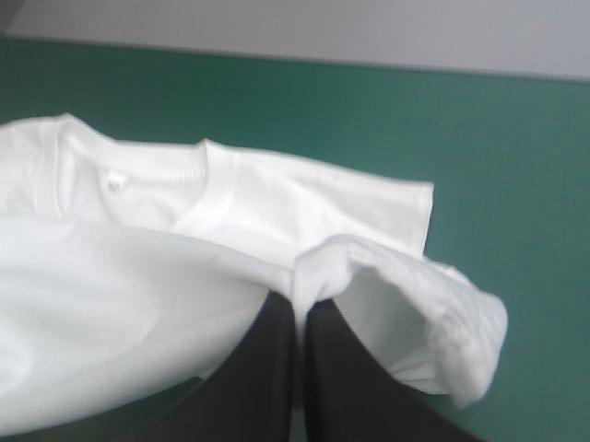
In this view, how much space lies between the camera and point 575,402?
0.824 feet

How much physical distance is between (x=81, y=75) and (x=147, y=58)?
6.5cm

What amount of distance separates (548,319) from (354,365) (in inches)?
9.40

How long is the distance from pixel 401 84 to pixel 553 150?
0.119 m

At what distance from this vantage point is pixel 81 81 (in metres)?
0.423

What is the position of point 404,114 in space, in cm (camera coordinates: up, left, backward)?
(6.5, -8.4, -34.8)

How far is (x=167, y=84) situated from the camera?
15.89 inches

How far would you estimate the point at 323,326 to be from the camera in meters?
0.095

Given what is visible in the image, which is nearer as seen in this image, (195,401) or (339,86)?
(195,401)

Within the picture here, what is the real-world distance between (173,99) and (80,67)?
10.9 cm

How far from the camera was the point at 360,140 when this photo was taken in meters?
0.345

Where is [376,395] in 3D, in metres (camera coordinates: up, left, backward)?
(-0.031, -0.013, -0.072)

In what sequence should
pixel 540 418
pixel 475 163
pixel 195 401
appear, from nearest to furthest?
pixel 195 401 < pixel 540 418 < pixel 475 163

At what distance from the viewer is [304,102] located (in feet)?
1.215

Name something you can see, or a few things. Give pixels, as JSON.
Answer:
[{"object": "collar", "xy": [139, 175]}]

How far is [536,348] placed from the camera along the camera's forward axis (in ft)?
0.873

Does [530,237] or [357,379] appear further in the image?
[530,237]

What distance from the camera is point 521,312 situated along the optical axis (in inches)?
10.84
